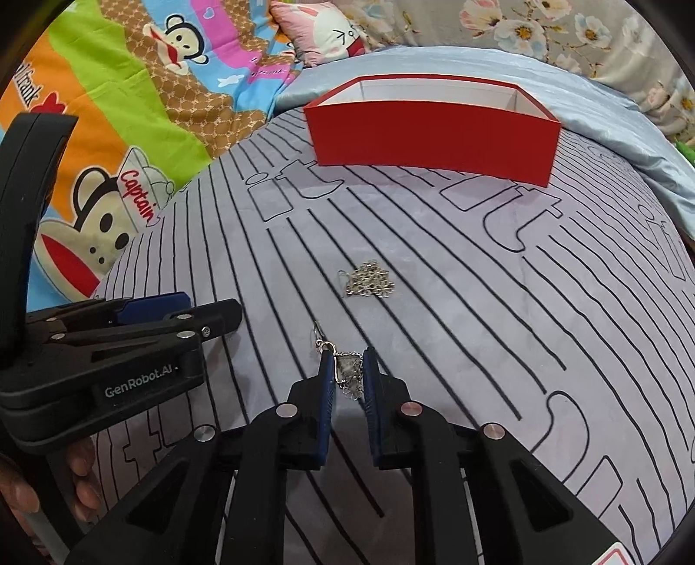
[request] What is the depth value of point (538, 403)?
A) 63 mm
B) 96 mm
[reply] B
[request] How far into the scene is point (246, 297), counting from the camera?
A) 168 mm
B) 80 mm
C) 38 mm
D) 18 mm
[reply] A
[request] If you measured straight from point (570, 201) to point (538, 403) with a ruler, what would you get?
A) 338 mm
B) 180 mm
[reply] B
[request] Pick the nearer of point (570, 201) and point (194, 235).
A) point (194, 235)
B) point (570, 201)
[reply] B
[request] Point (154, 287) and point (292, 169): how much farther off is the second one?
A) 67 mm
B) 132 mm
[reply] A
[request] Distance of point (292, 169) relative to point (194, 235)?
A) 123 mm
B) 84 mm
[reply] A
